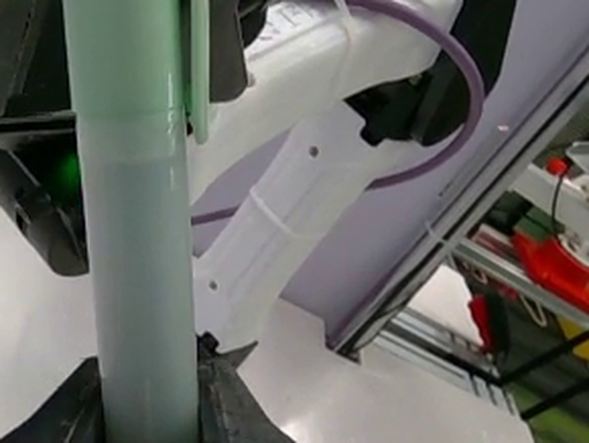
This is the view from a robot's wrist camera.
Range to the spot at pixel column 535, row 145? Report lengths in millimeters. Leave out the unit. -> 858
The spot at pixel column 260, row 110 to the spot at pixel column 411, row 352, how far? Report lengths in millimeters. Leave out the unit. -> 750
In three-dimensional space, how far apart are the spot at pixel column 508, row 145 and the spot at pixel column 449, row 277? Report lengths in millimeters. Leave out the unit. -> 522
